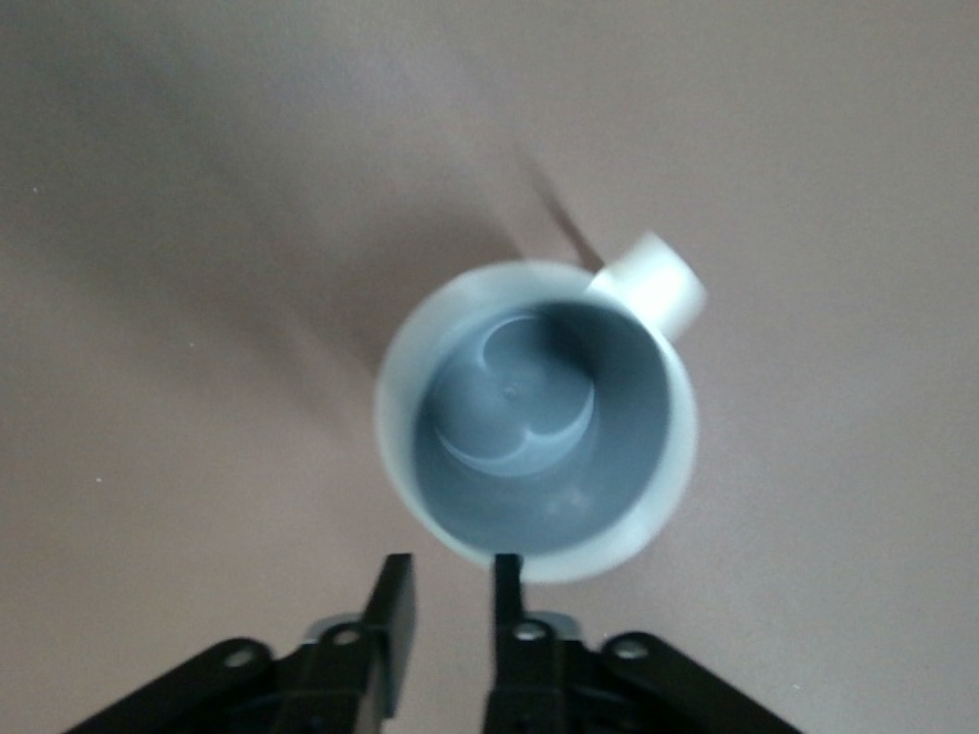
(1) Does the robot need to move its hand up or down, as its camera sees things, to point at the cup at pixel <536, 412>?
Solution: up
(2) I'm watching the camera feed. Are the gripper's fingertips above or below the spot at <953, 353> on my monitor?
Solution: below
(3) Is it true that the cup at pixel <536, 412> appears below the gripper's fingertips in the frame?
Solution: no
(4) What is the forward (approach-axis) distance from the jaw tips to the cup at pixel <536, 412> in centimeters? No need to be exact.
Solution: 10
